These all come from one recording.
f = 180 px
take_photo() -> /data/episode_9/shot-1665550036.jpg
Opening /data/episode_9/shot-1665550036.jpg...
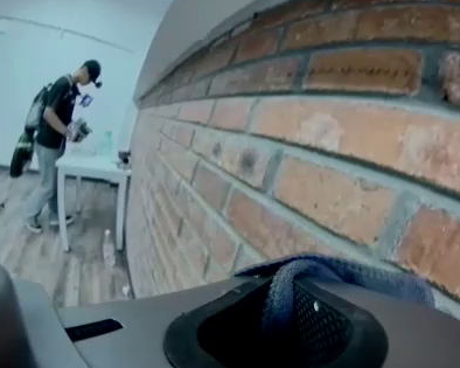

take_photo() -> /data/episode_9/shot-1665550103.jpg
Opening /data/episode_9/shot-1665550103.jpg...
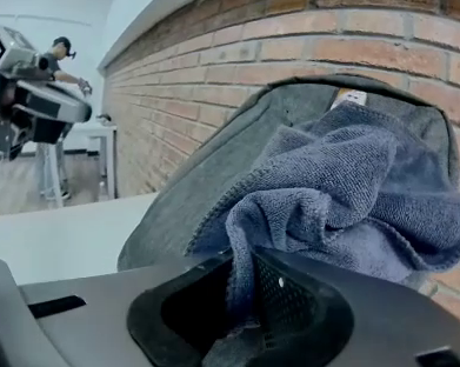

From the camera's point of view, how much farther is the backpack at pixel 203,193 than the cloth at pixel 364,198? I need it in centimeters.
8.0 centimeters

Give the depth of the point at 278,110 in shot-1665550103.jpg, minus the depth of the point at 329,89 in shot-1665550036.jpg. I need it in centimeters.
10.7 centimeters

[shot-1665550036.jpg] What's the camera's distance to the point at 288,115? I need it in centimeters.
16.6 centimeters

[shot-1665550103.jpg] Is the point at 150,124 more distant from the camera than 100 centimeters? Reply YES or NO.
NO

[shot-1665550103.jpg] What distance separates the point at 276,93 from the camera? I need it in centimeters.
25.3 centimeters

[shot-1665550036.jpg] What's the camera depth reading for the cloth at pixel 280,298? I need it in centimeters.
8.3 centimeters

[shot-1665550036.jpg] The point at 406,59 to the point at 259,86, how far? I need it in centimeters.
16.9 centimeters

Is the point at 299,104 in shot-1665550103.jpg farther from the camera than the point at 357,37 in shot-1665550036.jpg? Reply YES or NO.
YES

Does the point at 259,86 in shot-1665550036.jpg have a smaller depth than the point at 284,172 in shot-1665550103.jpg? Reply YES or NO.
NO

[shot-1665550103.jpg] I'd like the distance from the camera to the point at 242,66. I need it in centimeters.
37.5 centimeters

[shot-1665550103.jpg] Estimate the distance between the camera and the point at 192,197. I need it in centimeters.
18.0 centimeters

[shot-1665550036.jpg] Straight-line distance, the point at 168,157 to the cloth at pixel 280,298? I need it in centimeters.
48.8 centimeters

